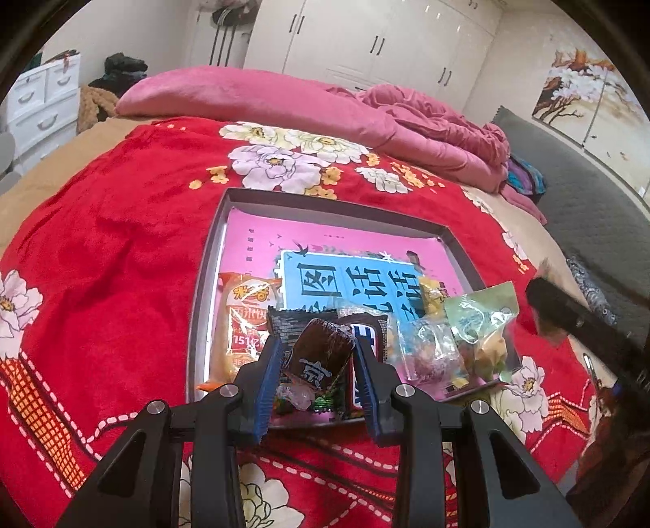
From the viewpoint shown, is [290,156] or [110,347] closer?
[110,347]

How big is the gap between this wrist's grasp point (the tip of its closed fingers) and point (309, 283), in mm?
102

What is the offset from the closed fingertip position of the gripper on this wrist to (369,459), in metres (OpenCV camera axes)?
(0.034, 0.091, 0.008)

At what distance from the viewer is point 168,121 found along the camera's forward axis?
1.305 feet

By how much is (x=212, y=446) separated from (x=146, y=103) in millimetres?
768

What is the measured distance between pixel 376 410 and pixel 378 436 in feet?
0.033

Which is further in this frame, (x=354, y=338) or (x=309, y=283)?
(x=309, y=283)

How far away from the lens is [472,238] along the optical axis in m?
0.372

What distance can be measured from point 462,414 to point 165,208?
0.299 meters

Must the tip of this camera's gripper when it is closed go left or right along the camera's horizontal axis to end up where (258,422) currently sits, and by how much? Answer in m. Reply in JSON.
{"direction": "left", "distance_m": 0.019}

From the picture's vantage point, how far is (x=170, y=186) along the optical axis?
0.842 ft

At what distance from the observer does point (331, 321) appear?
6.67 inches

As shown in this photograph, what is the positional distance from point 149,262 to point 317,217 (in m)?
0.187

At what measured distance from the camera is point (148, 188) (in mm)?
242

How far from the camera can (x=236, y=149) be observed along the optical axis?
0.352 m

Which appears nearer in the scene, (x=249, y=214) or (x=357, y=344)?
(x=357, y=344)

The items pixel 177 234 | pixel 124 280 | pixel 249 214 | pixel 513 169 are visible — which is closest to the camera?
pixel 124 280

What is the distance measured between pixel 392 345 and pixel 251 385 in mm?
125

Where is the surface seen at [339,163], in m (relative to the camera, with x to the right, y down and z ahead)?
(0.035, -0.212, 0.430)

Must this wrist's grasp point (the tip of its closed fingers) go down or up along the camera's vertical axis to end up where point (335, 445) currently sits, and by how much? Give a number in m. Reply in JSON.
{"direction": "down", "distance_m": 0.077}

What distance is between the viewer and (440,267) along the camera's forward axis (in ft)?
0.984

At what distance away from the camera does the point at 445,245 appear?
1.067 ft

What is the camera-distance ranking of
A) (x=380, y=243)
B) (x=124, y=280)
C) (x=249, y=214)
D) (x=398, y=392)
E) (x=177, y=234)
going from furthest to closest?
(x=380, y=243) > (x=249, y=214) > (x=177, y=234) > (x=124, y=280) > (x=398, y=392)

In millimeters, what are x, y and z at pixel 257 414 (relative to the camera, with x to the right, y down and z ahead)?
(-20, 44, 70)

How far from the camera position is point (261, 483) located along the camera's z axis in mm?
108

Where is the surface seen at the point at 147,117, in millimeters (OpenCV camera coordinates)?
(-466, -436, 450)

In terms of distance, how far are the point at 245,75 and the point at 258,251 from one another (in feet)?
1.927
